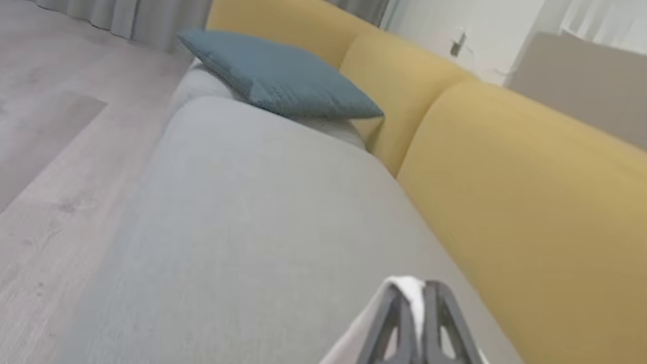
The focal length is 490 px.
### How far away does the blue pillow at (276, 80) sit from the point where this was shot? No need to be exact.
1.5 m.

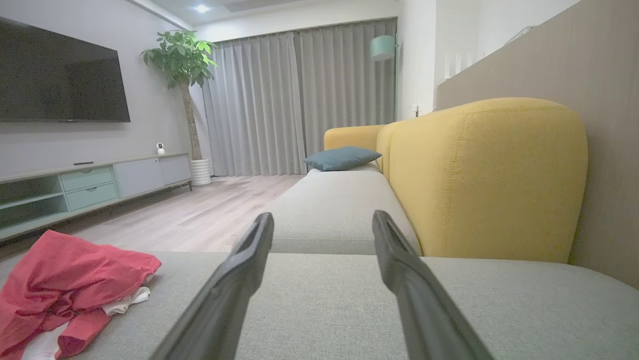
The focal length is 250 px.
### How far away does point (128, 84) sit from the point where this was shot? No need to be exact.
2.7 m.

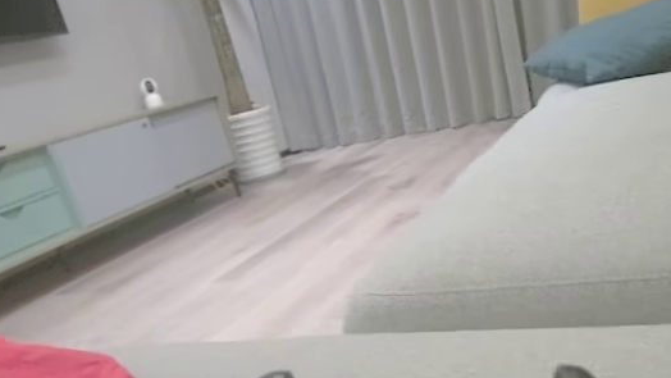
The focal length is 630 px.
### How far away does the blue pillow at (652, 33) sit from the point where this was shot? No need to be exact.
1.5 m.

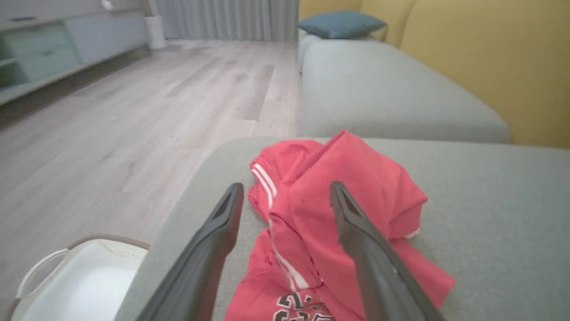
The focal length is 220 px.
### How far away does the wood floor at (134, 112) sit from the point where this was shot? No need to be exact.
1.4 m.

